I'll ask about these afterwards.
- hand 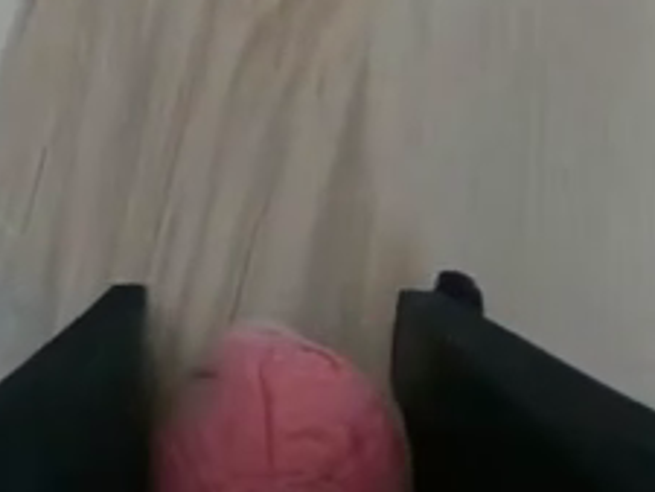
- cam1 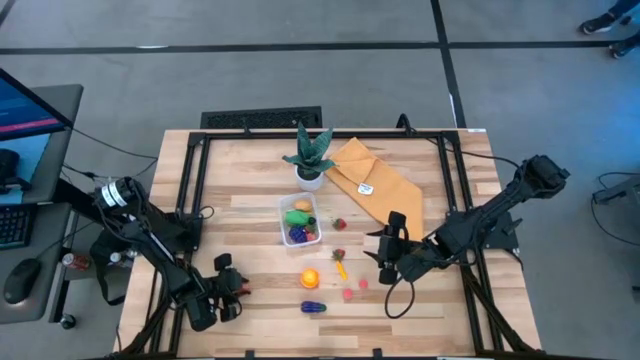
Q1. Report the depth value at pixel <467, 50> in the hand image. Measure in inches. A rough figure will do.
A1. about 5 in

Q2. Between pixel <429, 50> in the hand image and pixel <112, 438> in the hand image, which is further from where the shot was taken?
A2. pixel <429, 50> in the hand image

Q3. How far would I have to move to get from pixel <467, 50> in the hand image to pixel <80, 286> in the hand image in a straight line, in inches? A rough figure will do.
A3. about 2 in

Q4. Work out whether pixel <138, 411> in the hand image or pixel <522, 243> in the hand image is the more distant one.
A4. pixel <522, 243> in the hand image

